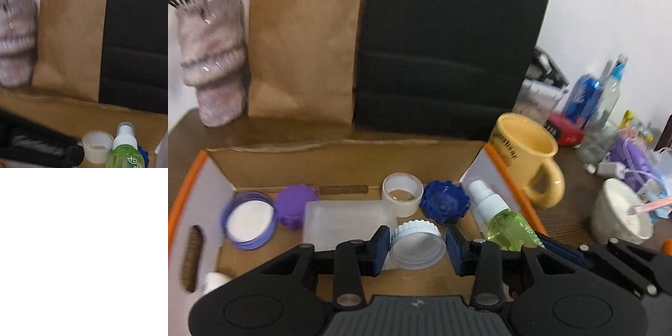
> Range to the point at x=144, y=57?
About 37.6cm from the camera.
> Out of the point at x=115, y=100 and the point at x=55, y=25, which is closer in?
the point at x=115, y=100
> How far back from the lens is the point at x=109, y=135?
That's 30.1cm.
